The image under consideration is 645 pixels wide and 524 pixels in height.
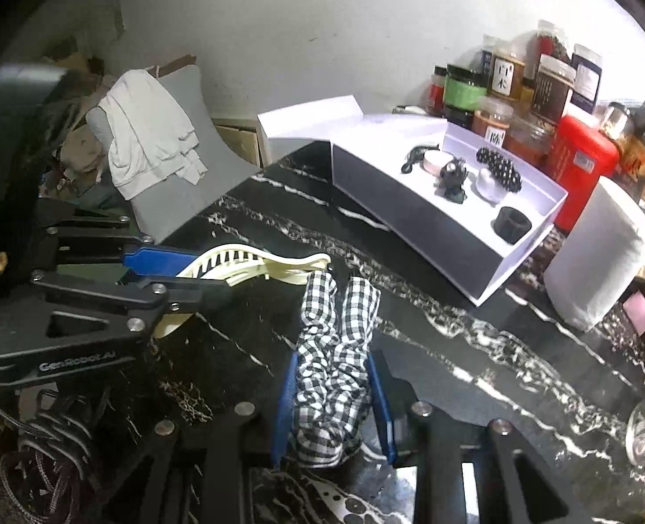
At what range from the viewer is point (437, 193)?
1.021 feet

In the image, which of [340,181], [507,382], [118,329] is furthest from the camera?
[340,181]

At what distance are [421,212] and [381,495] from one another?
219mm

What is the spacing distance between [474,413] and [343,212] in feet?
0.765

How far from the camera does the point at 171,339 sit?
200 millimetres

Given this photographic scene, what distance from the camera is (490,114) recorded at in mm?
297

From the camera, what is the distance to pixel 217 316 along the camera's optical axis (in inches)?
8.42

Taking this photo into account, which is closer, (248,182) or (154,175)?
(248,182)

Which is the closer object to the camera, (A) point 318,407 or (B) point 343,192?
(A) point 318,407

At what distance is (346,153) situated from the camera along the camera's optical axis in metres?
0.281

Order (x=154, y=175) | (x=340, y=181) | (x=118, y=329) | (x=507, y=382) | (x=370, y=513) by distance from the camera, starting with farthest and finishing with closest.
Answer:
(x=154, y=175), (x=340, y=181), (x=507, y=382), (x=370, y=513), (x=118, y=329)

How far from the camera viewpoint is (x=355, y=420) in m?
0.090

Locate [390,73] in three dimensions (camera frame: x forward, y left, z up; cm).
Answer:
(50.3, -15.0, 44.2)

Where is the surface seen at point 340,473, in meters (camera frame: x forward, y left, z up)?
(0.129, -0.011, -0.129)

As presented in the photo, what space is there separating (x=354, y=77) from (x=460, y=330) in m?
0.640

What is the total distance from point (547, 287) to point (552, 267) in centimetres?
2.1

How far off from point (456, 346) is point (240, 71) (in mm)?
1008

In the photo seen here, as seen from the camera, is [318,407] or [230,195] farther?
[230,195]

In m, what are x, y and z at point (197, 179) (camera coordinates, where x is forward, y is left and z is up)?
(0.832, 0.428, 0.292)

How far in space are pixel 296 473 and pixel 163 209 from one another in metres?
0.845

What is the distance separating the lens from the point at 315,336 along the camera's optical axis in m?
0.118

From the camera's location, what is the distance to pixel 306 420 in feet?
0.279

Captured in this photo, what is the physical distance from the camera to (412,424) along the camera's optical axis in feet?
0.221
